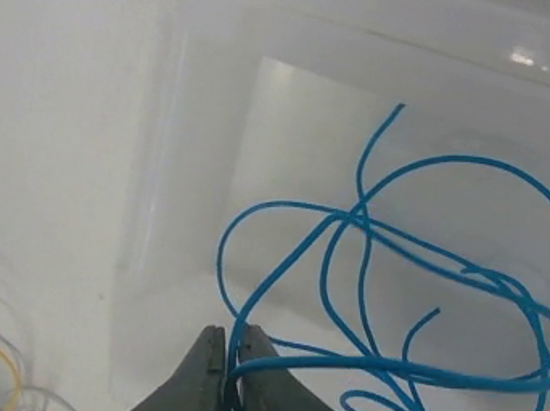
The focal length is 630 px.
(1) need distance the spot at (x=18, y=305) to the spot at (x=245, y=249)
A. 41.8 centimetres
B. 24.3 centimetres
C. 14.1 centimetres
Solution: C. 14.1 centimetres
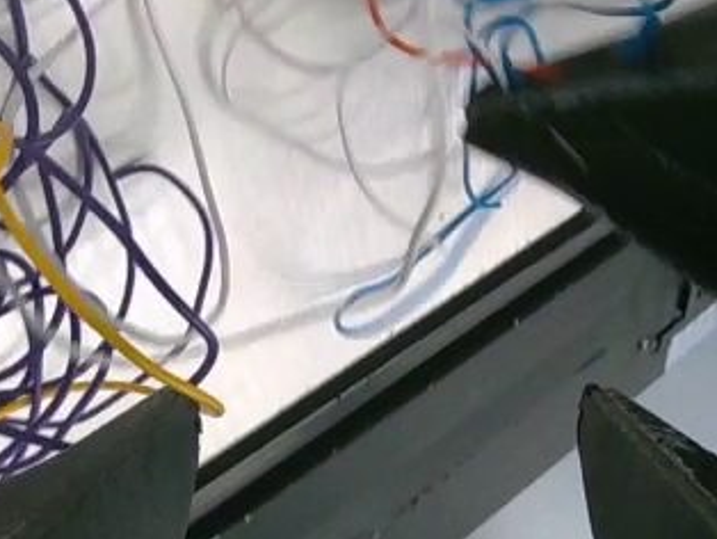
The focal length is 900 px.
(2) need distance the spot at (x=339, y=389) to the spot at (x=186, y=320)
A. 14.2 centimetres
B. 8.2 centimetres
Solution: B. 8.2 centimetres
